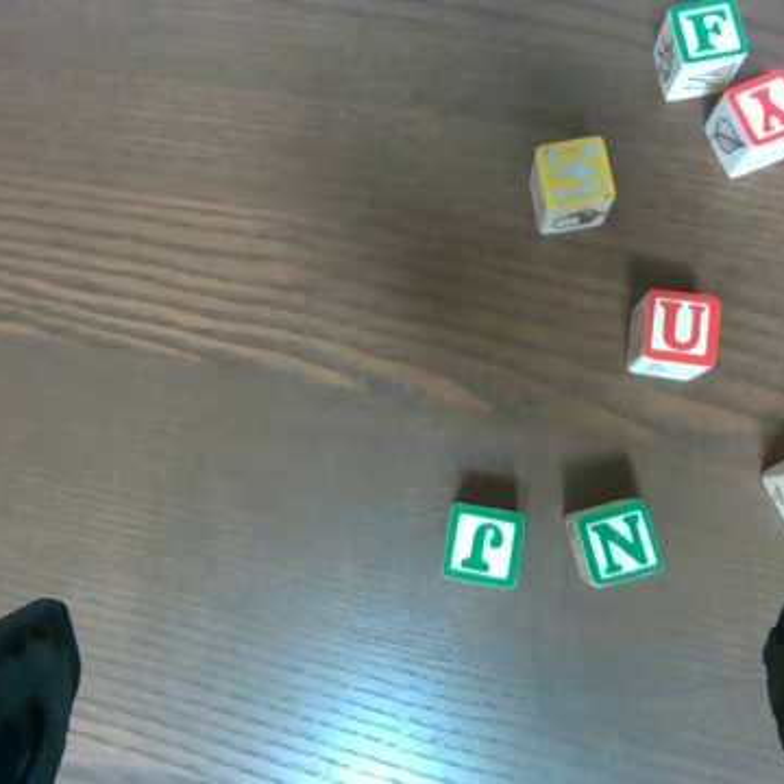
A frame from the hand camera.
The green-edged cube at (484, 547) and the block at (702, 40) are 0.247 meters apart.
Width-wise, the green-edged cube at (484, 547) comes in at 0.031 meters.
